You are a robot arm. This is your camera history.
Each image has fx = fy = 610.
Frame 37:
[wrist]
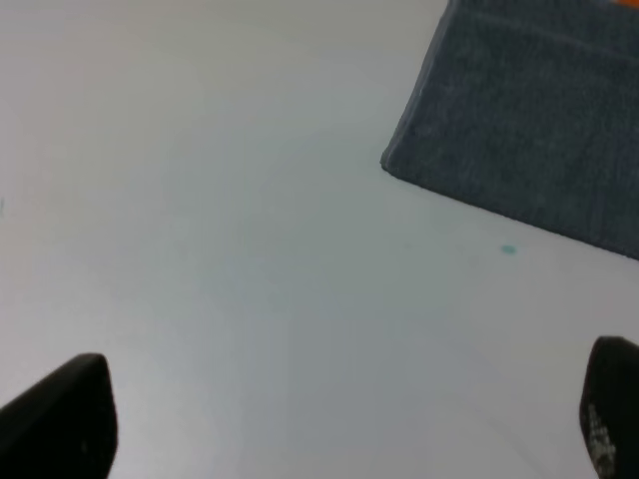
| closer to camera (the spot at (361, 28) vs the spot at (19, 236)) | the spot at (19, 236) |
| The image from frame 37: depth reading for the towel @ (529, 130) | 37 centimetres |
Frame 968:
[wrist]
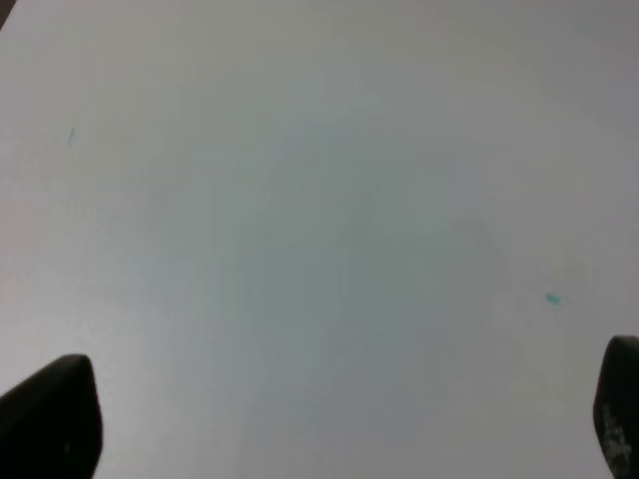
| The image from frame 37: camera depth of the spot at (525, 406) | 29 centimetres |
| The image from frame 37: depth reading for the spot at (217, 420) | 28 centimetres |
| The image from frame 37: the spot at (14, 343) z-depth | 29 centimetres |
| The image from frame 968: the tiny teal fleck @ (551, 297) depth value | 33 centimetres |
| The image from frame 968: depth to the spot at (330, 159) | 36 centimetres |
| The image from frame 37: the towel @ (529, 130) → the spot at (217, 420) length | 25 centimetres |
